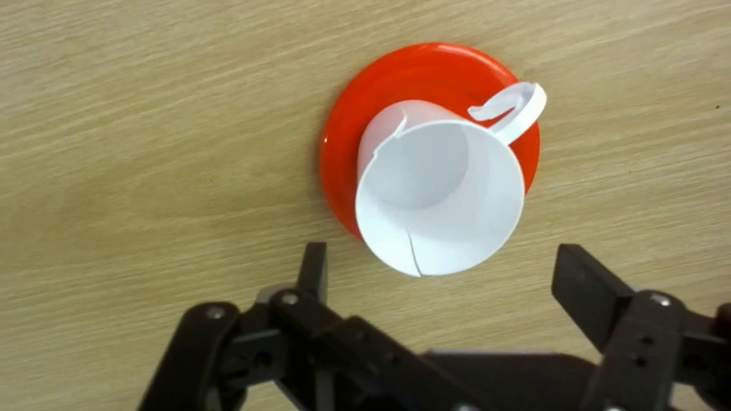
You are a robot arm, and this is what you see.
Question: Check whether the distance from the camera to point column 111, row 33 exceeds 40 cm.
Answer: no

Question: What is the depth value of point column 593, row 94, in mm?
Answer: 257 mm

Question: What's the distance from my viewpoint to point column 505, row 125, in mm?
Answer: 185 mm

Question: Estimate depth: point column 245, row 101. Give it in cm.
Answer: 24.6 cm

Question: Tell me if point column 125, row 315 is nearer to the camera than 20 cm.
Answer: no

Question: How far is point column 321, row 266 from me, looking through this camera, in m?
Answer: 0.135 m

